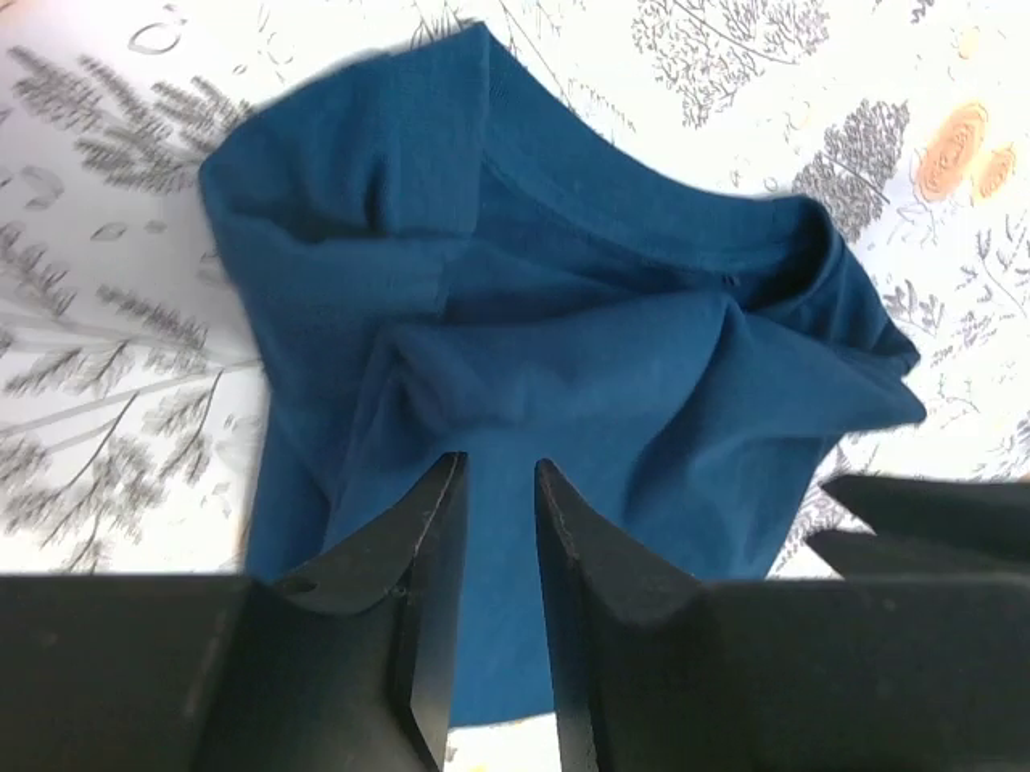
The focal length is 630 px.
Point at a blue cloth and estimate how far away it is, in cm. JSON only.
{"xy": [467, 277], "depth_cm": 17.4}
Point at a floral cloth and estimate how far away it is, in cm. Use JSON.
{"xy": [881, 108], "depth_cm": 22.2}
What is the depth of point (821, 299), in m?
0.246
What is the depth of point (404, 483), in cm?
16.3
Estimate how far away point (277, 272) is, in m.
0.138
